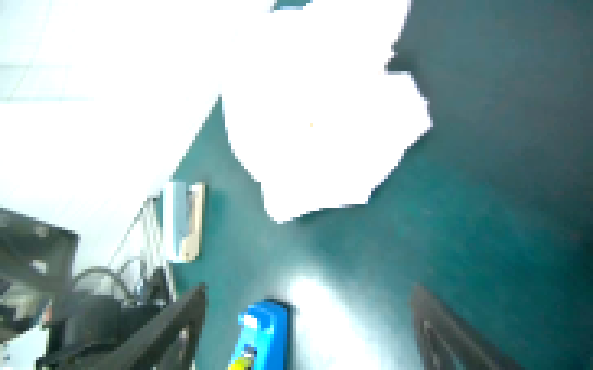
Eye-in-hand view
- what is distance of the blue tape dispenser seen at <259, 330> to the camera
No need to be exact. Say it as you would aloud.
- Twenty-five centimetres.
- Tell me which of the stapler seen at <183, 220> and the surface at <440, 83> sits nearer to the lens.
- The surface at <440, 83>.
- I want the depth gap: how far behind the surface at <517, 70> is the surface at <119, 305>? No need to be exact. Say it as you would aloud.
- Thirteen centimetres.
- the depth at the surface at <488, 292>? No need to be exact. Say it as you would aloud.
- Eighteen centimetres.
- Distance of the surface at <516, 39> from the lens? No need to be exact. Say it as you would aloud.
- Twenty-one centimetres.
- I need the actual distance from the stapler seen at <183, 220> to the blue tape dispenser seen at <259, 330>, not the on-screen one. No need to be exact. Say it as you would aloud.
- Twenty-eight centimetres.
